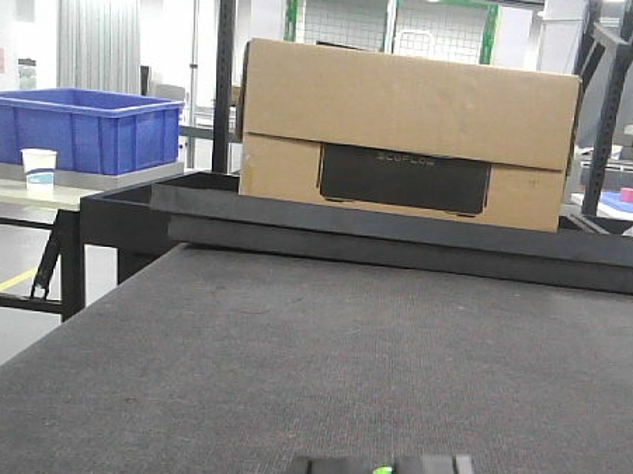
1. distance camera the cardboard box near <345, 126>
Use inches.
37.0 in or so.
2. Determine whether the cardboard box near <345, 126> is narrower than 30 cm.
Yes.
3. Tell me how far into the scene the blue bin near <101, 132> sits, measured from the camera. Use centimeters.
The blue bin near <101, 132> sits about 145.5 cm away.
